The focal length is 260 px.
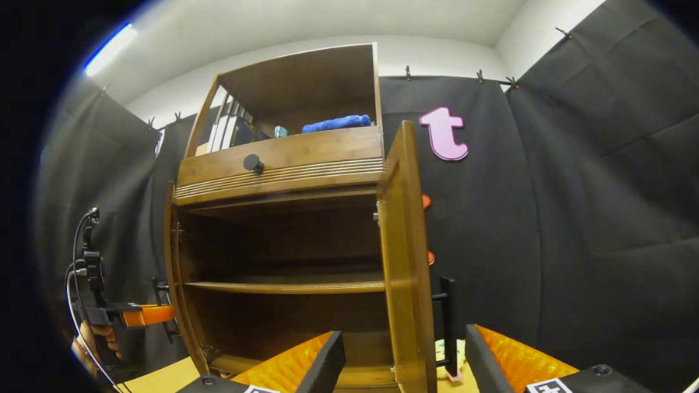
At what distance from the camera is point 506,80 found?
1.127m

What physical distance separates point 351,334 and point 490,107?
4.327ft

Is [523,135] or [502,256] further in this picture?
[523,135]

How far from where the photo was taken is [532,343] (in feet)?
2.159

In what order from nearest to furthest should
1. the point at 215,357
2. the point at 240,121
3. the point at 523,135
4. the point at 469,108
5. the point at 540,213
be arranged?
the point at 215,357, the point at 240,121, the point at 540,213, the point at 523,135, the point at 469,108

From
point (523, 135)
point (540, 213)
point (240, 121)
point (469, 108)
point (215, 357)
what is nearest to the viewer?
point (215, 357)

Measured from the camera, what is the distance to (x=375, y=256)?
0.821 m

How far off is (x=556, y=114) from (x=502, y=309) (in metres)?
1.007

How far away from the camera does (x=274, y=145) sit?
1.892 ft

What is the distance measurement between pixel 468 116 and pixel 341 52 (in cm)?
68.5

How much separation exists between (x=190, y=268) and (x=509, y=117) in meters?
1.464

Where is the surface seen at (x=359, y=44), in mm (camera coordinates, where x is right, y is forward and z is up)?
(0, 724, 608)

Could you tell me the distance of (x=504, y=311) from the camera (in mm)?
762

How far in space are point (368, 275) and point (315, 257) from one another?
266mm

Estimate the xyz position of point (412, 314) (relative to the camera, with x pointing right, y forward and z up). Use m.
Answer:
(0.062, 0.227, -0.140)

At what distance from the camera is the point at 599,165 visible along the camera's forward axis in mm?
544

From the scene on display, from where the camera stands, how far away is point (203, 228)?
67.1 centimetres

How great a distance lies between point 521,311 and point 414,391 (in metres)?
0.830

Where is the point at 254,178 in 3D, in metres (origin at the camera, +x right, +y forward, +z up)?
(-0.222, 0.552, 0.051)

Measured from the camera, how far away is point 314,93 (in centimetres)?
95.9

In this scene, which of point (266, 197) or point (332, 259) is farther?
point (332, 259)

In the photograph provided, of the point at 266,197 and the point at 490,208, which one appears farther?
the point at 490,208

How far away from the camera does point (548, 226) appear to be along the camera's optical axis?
771 millimetres
